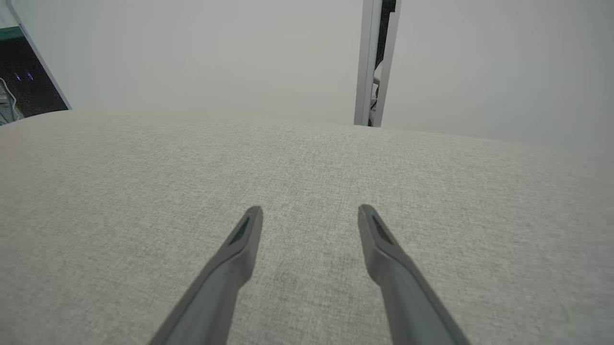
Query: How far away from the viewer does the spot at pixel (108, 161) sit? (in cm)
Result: Maybe 22.0 cm.
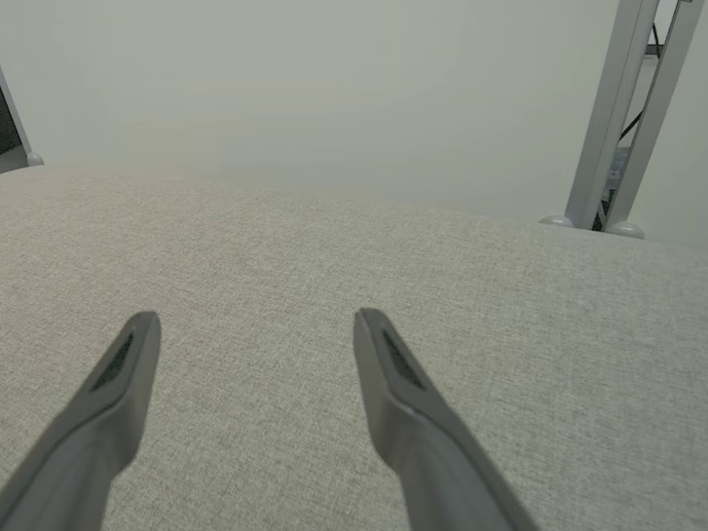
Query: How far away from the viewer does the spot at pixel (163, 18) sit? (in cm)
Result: Maybe 65.5 cm.
